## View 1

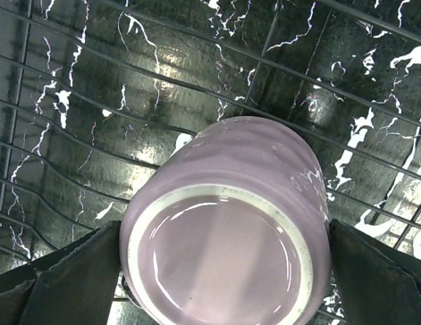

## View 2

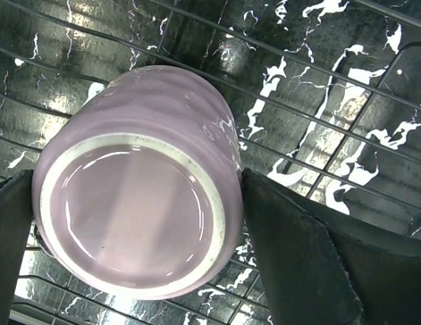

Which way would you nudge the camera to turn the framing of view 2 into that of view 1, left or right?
left
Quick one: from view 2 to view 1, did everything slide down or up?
down
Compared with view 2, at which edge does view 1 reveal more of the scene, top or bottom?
top
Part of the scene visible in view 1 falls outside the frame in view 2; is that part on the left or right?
left
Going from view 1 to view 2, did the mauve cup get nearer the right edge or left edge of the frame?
left edge
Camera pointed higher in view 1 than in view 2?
yes
